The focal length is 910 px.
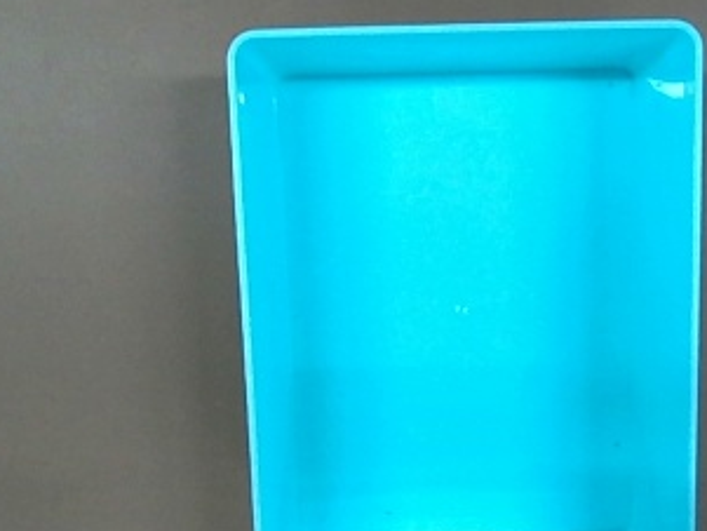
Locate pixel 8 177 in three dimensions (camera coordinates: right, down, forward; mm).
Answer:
(-208, -53, 572)

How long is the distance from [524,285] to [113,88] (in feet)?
0.903

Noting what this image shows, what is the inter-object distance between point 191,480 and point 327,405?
0.101 m

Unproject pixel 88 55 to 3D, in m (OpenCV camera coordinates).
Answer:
(-0.157, -0.125, 0.563)

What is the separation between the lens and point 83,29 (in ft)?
1.842

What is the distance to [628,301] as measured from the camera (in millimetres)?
537

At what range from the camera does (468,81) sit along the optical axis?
0.548 metres

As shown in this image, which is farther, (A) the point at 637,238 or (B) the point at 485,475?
(B) the point at 485,475

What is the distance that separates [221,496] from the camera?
22.95 inches

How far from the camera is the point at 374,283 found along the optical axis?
22.09 inches

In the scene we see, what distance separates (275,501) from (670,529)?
0.221 m

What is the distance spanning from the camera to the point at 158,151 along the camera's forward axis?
565 millimetres

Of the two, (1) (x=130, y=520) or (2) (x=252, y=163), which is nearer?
(2) (x=252, y=163)

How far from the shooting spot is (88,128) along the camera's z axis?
56.7 centimetres

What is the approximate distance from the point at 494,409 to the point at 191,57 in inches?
11.13

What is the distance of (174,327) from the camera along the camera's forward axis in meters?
0.575

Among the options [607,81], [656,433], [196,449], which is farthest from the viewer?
[196,449]

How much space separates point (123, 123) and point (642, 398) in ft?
1.152

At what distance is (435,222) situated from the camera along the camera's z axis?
55.6cm

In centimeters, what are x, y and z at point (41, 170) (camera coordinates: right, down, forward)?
(-18.8, -5.7, 57.1)

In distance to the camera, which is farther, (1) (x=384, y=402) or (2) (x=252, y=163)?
(1) (x=384, y=402)

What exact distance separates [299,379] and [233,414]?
49mm

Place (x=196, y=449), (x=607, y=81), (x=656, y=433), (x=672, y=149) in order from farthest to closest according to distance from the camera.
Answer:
1. (x=196, y=449)
2. (x=607, y=81)
3. (x=656, y=433)
4. (x=672, y=149)
